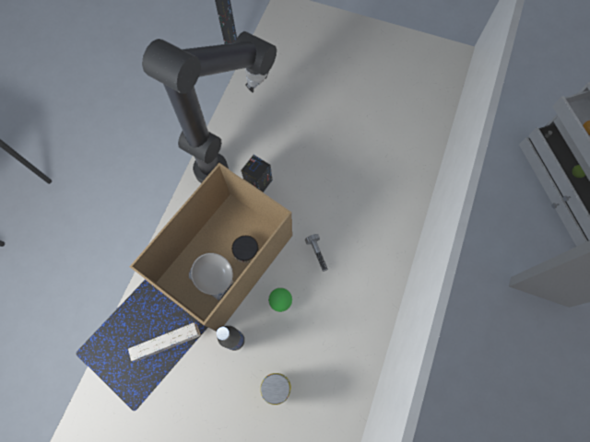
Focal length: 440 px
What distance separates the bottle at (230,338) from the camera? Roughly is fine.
116 cm.
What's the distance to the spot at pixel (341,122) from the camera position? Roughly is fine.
158 cm.
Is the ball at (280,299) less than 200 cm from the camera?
Yes.
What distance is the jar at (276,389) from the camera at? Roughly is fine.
115 cm.
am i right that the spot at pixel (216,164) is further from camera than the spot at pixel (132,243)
No.
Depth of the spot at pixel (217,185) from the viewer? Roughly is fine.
135 cm.
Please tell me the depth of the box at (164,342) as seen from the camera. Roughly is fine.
128 cm.
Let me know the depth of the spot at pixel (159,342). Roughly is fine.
128 cm.
